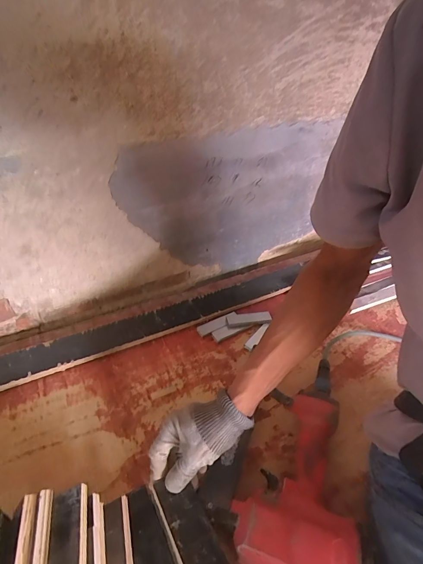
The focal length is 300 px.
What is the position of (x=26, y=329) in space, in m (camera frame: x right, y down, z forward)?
(-0.407, 0.104, 0.667)

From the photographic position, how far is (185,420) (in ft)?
1.269

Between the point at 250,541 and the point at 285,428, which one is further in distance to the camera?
the point at 285,428

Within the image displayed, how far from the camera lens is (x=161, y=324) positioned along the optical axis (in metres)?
0.665

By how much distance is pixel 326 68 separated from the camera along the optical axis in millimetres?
741

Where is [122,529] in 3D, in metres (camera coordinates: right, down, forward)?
(-0.112, 0.313, 0.383)

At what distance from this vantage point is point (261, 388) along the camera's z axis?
1.304 ft

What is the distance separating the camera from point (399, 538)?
0.335 metres

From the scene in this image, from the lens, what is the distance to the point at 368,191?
0.836 ft

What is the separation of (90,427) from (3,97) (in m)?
0.485

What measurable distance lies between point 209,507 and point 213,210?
57.1 cm

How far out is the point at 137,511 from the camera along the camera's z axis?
1.328 feet

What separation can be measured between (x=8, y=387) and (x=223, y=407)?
406 mm

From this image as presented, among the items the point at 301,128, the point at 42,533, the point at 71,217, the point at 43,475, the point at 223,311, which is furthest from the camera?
the point at 301,128

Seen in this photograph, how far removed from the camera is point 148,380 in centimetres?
57.6

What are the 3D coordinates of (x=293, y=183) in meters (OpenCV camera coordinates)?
(0.226, -0.271, 0.835)

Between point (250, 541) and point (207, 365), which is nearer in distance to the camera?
point (250, 541)

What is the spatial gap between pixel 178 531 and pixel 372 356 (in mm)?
512

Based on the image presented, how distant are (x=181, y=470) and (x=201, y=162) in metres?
0.561

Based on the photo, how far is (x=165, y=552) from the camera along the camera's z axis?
14.98 inches

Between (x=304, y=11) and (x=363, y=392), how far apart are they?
2.620 ft

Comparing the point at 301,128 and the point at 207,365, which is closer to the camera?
the point at 207,365

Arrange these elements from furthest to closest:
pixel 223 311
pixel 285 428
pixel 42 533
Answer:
1. pixel 223 311
2. pixel 285 428
3. pixel 42 533
